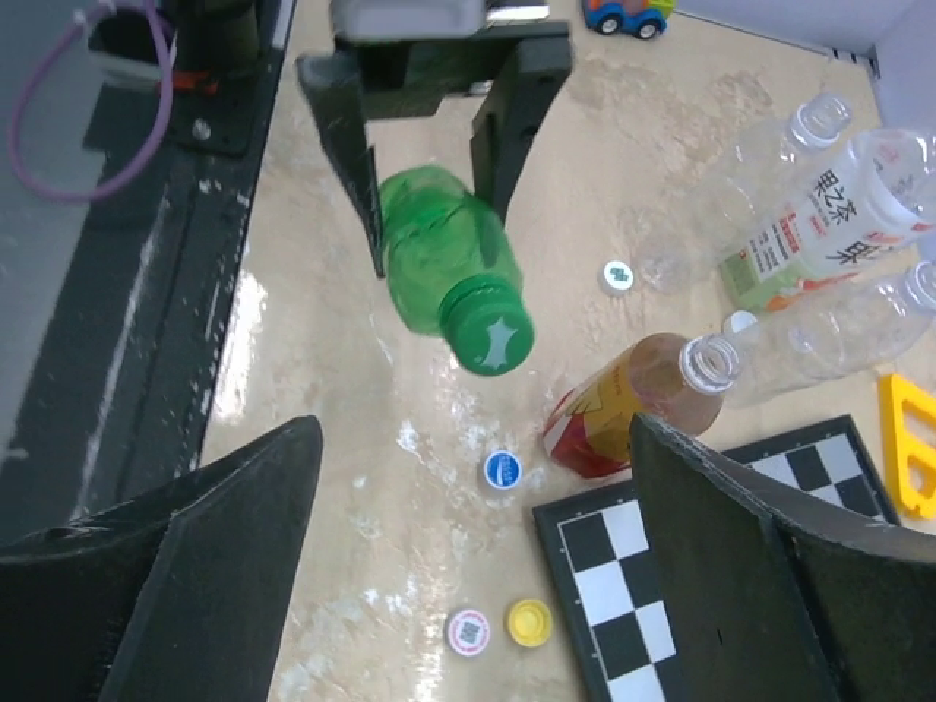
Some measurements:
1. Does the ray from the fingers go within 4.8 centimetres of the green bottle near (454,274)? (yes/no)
yes
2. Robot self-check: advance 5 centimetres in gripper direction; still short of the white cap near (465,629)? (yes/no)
no
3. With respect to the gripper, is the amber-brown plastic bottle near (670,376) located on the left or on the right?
right
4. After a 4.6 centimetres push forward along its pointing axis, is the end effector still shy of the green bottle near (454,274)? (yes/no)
yes
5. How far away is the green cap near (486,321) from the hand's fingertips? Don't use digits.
five centimetres
